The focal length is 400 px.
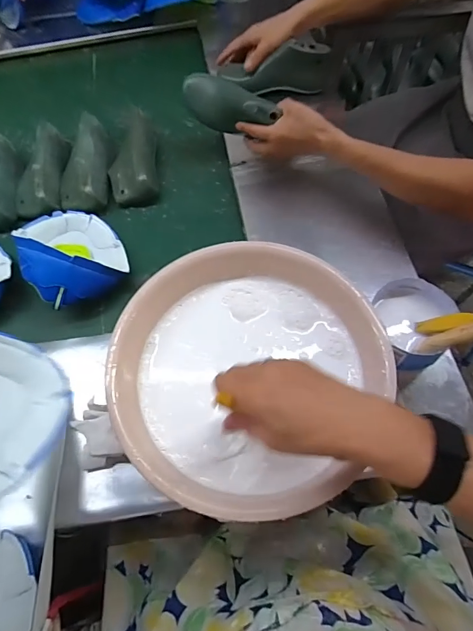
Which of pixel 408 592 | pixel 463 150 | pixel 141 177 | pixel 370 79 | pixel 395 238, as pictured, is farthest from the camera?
pixel 370 79

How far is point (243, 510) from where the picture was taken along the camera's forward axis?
1.228 feet

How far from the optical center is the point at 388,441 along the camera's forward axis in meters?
0.289

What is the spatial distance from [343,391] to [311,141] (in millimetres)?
442

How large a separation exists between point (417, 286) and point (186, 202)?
44.0 centimetres

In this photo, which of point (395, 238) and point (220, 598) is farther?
point (395, 238)

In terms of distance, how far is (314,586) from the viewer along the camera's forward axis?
16.37 inches

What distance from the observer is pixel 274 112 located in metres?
0.637

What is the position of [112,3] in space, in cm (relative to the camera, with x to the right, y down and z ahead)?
(-29.4, -73.9, 94.9)

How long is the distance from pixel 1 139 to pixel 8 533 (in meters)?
0.708

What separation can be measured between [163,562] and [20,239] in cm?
49.5

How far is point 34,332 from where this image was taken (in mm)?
678

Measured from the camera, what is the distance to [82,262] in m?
0.600

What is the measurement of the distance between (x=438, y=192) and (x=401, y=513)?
445mm

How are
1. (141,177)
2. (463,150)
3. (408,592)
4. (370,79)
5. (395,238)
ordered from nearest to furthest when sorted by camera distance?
(408,592) < (395,238) < (141,177) < (463,150) < (370,79)

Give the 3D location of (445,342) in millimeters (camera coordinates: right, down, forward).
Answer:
(237, 31, 456)

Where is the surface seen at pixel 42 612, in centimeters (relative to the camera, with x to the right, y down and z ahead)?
(-20.3, 31.0, 41.8)

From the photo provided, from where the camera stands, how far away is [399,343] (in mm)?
488

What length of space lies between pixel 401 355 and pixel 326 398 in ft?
0.669

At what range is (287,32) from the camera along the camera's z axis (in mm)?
754

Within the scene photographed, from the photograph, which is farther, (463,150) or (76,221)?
(463,150)

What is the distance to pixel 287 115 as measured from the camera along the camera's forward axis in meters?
0.622

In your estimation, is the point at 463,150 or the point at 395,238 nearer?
the point at 395,238
